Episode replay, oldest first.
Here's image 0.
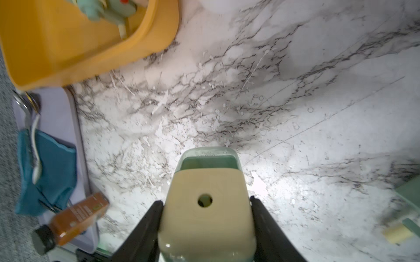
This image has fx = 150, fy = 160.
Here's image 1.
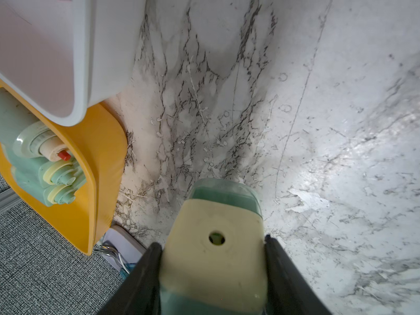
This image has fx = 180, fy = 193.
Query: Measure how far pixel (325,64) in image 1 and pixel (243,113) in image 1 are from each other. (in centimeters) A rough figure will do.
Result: 7 centimeters or so.
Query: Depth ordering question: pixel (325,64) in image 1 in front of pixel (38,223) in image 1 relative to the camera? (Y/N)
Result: Y
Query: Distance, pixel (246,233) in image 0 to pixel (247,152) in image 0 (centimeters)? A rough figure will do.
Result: 13 centimeters or so.
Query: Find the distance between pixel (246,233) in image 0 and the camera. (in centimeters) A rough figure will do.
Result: Looks like 7 centimeters.
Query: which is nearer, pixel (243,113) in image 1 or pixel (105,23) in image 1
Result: Pretty sure it's pixel (105,23) in image 1.
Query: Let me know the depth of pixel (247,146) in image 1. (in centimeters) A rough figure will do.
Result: I'd estimate 17 centimeters.
